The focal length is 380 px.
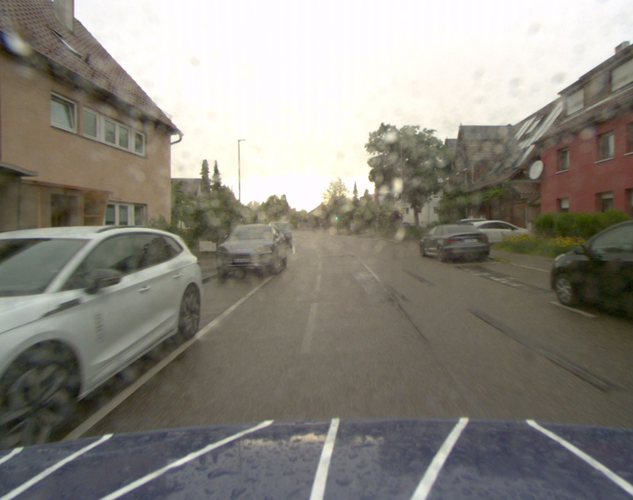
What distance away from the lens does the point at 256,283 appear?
11447 mm

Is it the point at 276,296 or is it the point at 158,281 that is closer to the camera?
the point at 158,281

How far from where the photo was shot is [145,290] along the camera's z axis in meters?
4.37

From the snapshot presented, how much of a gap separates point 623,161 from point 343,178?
63.5 m

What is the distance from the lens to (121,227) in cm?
1385

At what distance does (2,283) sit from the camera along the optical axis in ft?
14.4

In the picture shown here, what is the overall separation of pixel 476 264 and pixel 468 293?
5514 mm

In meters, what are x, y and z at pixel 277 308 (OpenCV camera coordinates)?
(-0.76, 1.17, 7.87)

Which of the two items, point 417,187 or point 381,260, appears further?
point 417,187

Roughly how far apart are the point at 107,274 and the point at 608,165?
17.1 meters

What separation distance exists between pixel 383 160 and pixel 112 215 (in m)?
24.5

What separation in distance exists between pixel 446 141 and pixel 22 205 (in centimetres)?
3658

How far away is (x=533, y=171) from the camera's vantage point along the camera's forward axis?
19.4m

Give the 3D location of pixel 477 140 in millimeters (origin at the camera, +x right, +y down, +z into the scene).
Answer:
(14025, -9496, 31537)

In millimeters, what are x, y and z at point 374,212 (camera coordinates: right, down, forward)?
(9395, -6001, 59514)

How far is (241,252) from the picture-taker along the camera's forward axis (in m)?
11.7

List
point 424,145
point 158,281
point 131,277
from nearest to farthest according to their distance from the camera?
point 131,277 < point 158,281 < point 424,145

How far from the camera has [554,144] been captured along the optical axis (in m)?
17.9

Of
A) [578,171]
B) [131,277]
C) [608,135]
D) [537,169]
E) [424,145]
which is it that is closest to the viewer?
[131,277]

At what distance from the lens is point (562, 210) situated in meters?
17.7

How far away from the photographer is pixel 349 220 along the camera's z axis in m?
64.6

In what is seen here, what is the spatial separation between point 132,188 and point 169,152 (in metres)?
3.37

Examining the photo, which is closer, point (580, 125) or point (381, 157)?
point (580, 125)
